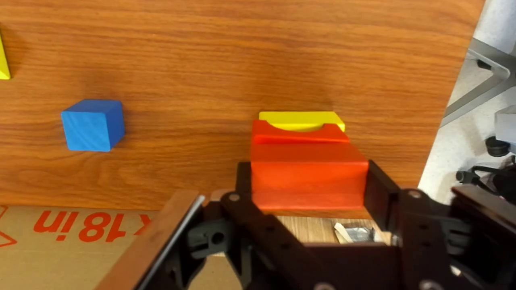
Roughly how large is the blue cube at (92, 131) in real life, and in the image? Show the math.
Physical span ≈ 3.9 cm
Opposite edges: (92, 99), (92, 151)
Span in the image = 151 - 99 = 52 px
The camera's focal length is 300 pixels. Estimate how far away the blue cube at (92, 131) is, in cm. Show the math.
Distance from the camera = focal length × physical span / span in the image = 300 × 3.9 / 52 = 22.5 cm
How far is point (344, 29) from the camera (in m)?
0.21
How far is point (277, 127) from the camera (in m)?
0.21
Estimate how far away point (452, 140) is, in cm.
112.3
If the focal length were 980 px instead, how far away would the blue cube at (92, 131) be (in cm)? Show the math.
Distance from the camera = focal length × physical span / span in the image = 980 × 3.9 / 52 = 73.5 cm
